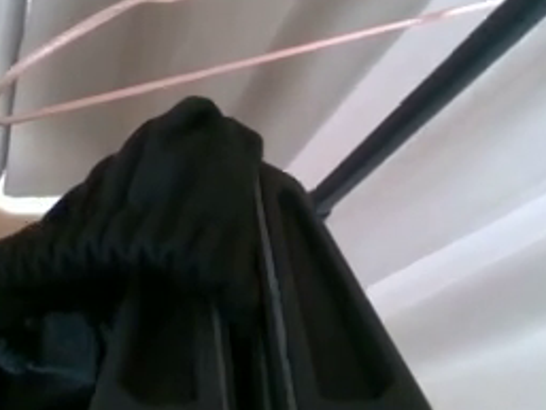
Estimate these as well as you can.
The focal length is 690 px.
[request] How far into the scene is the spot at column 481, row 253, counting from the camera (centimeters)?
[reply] 93.0 centimeters
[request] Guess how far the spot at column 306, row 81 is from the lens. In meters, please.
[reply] 0.819 meters
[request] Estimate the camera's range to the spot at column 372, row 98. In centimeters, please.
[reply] 77.5 centimeters
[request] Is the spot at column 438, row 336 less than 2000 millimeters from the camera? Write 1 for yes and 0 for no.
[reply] 1
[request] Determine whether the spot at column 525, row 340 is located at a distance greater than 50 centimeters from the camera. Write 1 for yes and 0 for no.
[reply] 1
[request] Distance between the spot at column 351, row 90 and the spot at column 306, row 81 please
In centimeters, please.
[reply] 6.5 centimeters
